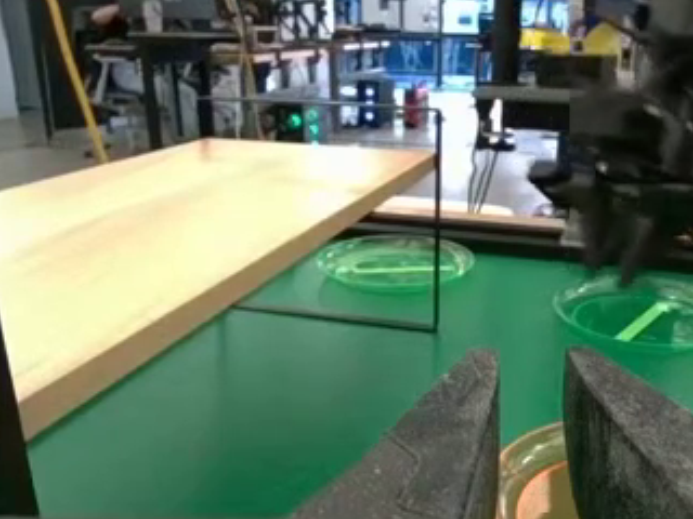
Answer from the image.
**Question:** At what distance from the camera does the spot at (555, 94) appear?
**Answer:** It's roughly 111.1 cm from the lens.

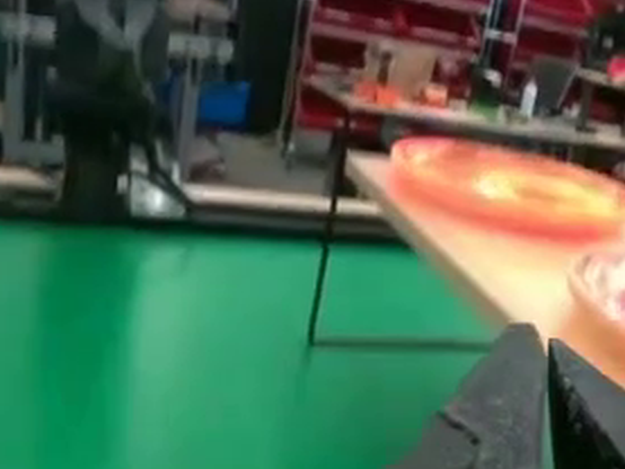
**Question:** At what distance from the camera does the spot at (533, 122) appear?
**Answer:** It's roughly 334.7 cm from the lens.

